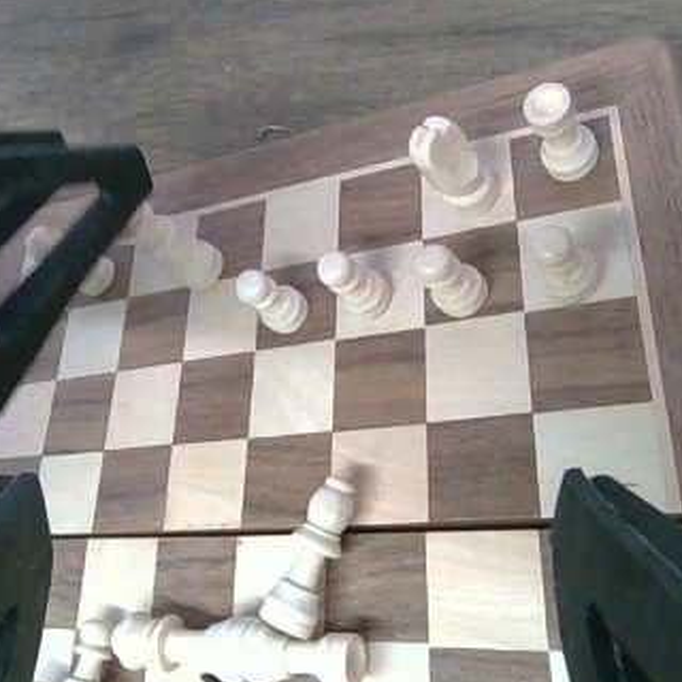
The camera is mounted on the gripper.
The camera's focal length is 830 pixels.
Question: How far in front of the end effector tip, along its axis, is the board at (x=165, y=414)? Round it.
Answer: 0.16 meters.

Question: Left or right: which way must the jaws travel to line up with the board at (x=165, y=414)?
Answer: Left.

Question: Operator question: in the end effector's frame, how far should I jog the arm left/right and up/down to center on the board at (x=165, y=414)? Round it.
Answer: Left by 0.05 meters / down by 0.11 meters.

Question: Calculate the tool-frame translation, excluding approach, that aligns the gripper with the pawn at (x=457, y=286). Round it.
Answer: Right by 0.05 meters / down by 0.05 meters.

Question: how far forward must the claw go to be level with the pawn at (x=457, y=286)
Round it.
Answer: 0.14 meters.

